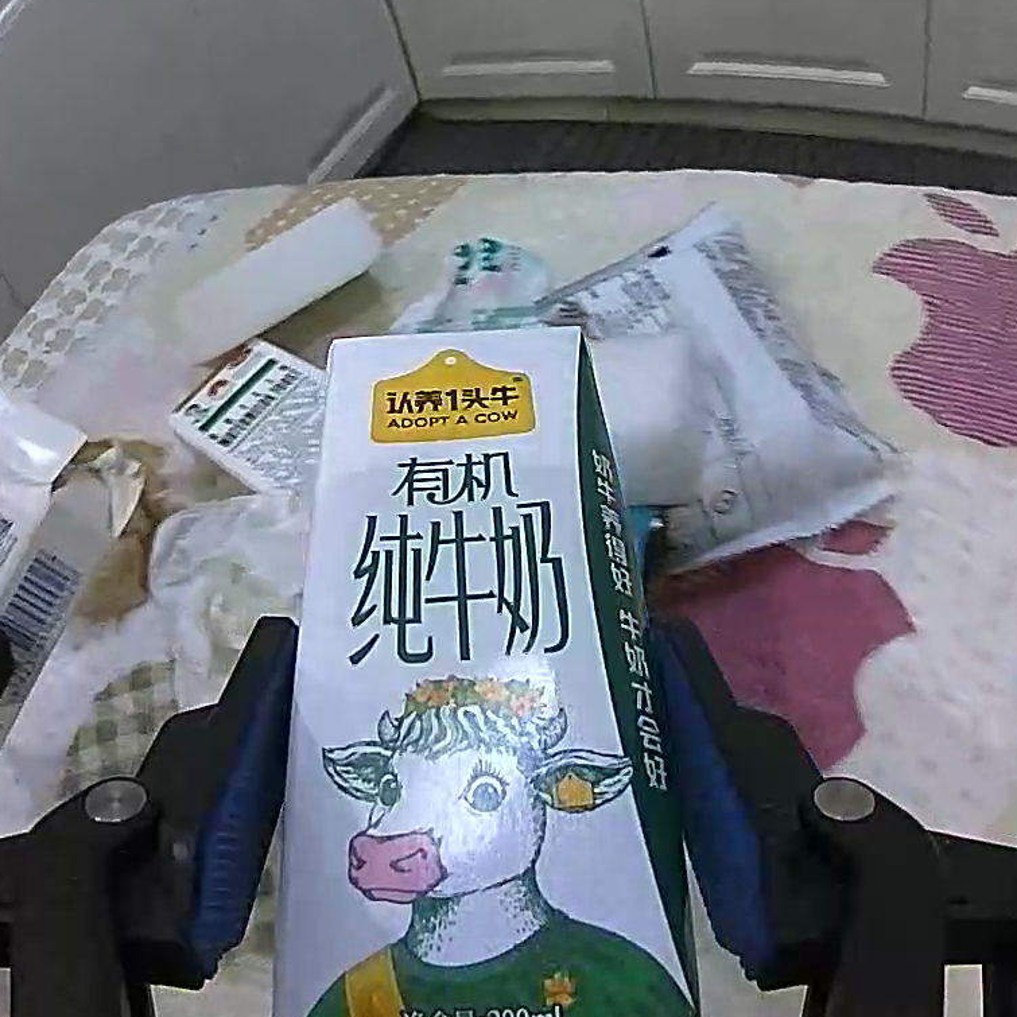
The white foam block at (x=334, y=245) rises 0.051 m from the table.
